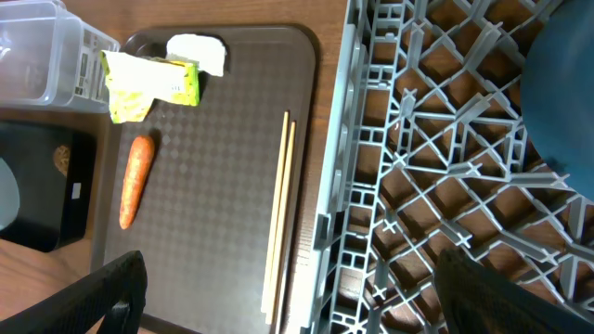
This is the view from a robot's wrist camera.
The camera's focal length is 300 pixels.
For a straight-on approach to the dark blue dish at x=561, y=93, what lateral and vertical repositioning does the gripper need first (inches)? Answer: right 7.4 / up 1.2
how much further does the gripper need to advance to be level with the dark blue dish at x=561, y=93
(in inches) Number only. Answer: 5.6
